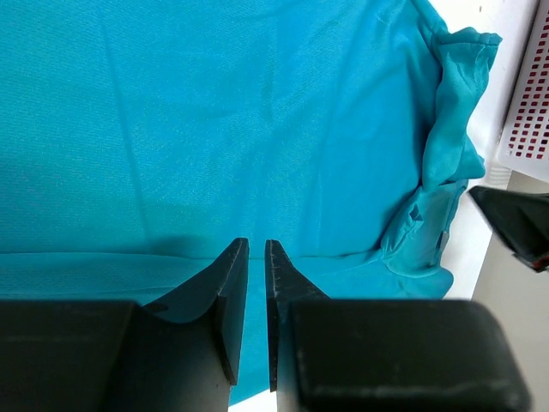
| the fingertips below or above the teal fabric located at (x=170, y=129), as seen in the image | Below. |
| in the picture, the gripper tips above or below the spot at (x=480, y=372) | Above. |
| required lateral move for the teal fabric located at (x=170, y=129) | Left. |
